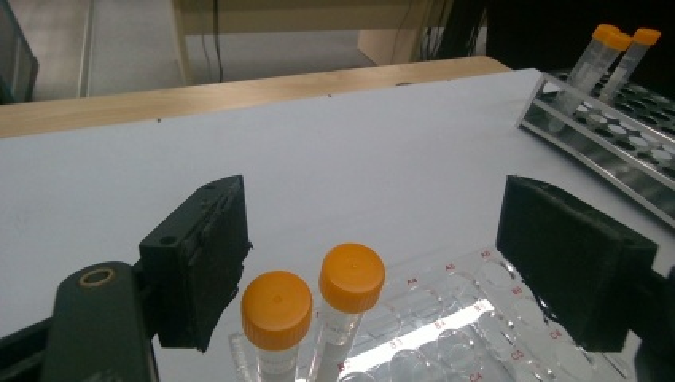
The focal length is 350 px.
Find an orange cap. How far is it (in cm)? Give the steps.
Location: (277, 296)
Opposite edges: (277, 271), (277, 349)
Size in pixels = 349 - 271 = 78 px
Actual size: about 2.2 cm
Distance from the camera = focal length * actual size / size in pixels = 350 * 2.2 / 78 = 9.9 cm
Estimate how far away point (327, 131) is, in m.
0.383
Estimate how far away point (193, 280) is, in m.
0.067
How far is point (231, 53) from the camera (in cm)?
210.9
